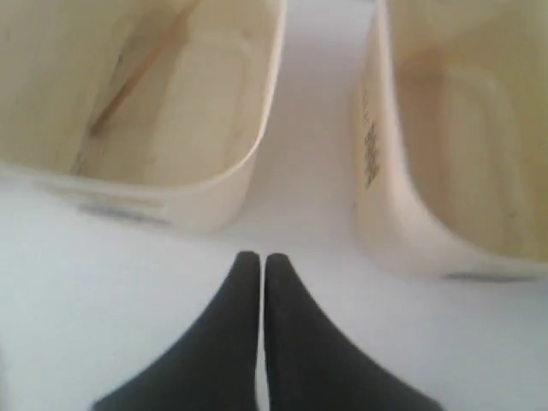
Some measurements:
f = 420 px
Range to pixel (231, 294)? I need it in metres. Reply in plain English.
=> Pixel (231, 294) has a depth from the camera of 0.096 metres.
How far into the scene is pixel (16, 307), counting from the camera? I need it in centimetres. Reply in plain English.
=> Seen from the camera, pixel (16, 307) lies at a depth of 34.0 centimetres.
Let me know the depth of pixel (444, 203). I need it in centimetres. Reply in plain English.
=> Pixel (444, 203) sits 38.7 centimetres from the camera.
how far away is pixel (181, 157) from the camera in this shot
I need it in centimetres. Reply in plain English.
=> The depth of pixel (181, 157) is 39.6 centimetres.
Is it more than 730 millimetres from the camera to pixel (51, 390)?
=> nope
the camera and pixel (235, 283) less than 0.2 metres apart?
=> yep
